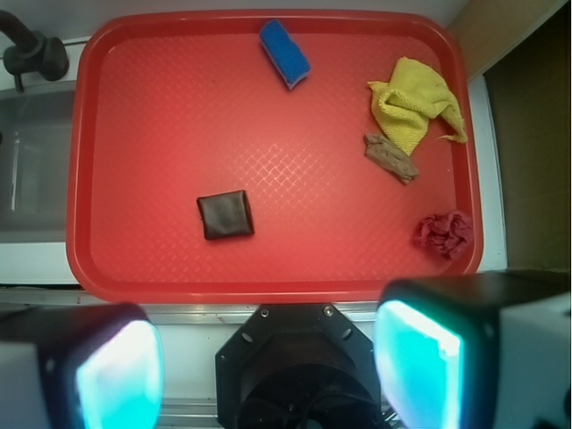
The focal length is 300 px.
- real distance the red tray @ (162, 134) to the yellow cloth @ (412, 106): 0.25 metres.
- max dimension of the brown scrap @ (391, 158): 0.06 metres.
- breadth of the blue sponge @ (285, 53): 0.03 metres.
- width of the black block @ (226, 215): 0.05 metres.
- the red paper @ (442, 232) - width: 0.05 metres.
